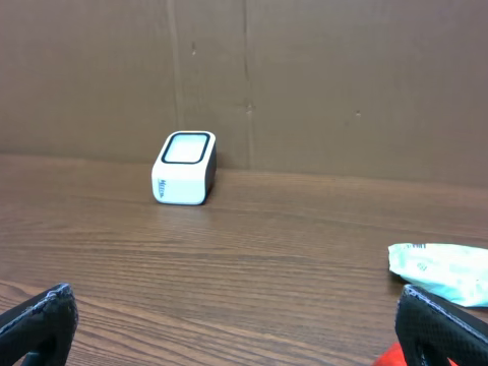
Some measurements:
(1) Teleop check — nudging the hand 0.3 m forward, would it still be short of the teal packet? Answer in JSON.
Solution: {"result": false}
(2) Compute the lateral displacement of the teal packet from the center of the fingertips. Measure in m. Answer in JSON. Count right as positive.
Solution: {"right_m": 0.239}
